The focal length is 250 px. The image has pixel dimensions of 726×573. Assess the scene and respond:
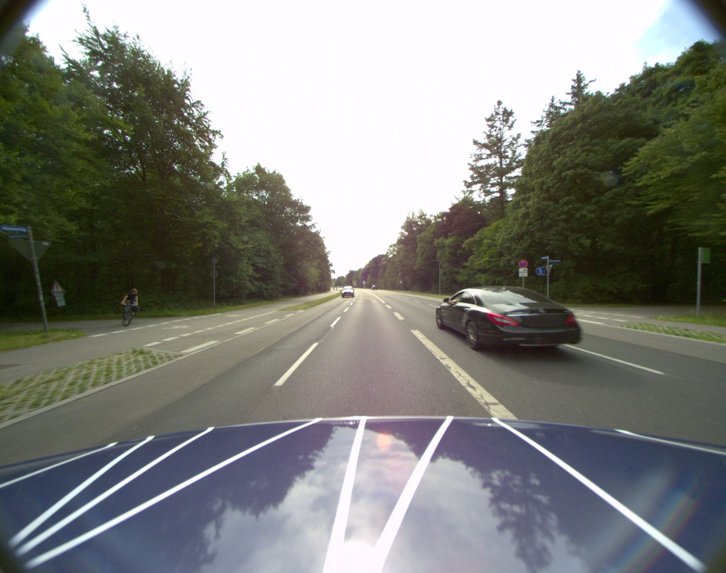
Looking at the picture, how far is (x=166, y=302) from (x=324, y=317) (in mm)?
12127

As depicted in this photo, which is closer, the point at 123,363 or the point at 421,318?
the point at 123,363

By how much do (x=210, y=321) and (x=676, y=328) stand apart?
761 inches

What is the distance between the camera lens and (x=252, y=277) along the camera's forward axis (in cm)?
2758

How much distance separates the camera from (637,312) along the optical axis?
14.6 m

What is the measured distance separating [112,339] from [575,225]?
1011 inches

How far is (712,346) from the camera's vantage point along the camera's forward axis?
19.7 feet

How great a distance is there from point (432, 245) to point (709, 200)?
30.2 m

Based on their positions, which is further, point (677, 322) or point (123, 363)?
point (677, 322)

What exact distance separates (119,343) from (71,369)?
2.93 m

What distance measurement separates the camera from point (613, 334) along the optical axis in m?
3.31

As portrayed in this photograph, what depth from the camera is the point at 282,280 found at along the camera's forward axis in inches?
1404

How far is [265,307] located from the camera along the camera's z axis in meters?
22.2

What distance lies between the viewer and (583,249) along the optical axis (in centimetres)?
1784

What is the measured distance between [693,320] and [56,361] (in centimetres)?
2194

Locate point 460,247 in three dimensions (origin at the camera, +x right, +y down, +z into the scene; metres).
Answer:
(13.46, -5.85, 35.79)

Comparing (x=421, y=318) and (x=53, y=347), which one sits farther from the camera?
(x=421, y=318)

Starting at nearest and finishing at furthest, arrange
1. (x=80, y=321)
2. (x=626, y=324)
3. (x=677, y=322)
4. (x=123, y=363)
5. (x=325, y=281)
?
(x=626, y=324) < (x=123, y=363) < (x=677, y=322) < (x=80, y=321) < (x=325, y=281)

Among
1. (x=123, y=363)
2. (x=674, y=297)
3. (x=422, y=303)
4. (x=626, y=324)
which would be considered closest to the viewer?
(x=626, y=324)

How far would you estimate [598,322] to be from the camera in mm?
3646

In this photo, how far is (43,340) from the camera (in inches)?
317

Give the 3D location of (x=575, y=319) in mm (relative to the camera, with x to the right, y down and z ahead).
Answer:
(3207, 458, 3868)

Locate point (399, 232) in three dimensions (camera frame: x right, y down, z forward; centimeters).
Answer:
(870, -1412, 6315)
